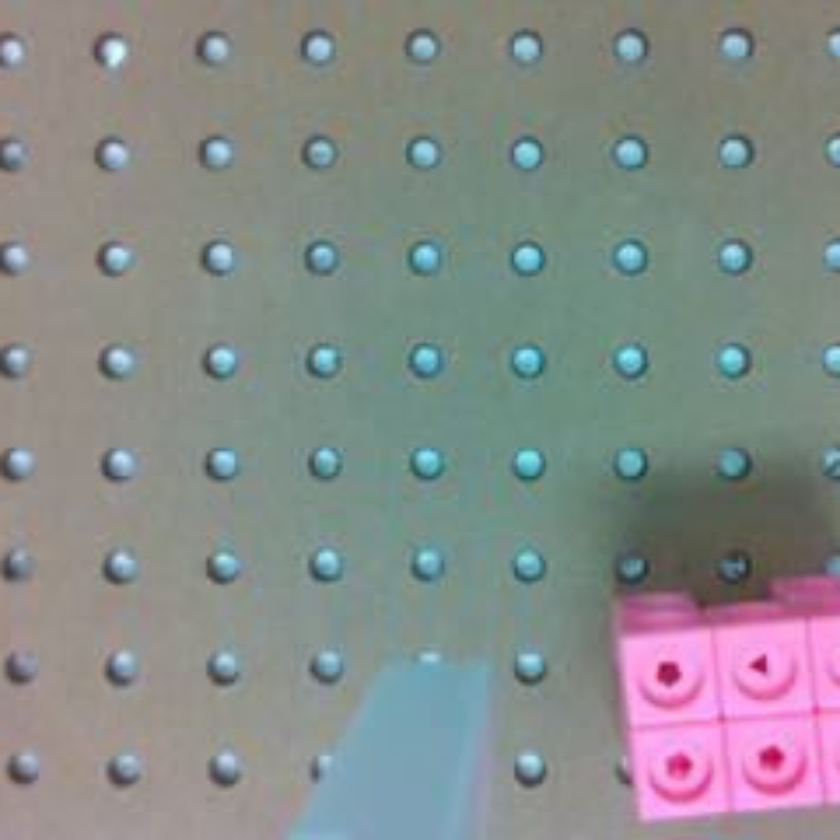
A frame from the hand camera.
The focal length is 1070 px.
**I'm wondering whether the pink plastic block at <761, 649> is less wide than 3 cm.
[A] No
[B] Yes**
B

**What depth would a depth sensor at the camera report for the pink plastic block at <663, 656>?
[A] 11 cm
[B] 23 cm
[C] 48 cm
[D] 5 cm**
B

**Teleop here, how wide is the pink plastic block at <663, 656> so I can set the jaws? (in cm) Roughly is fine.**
2 cm

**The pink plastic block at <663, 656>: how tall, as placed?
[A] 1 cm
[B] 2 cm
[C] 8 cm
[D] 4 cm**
D

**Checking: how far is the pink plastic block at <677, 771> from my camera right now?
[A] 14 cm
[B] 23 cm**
B

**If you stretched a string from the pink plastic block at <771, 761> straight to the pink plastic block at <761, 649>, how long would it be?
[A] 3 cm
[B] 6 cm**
A

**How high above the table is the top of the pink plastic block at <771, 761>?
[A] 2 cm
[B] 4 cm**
B

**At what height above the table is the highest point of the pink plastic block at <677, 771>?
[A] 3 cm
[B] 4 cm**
B

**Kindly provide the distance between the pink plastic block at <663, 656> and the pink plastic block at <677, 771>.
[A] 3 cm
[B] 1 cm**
A

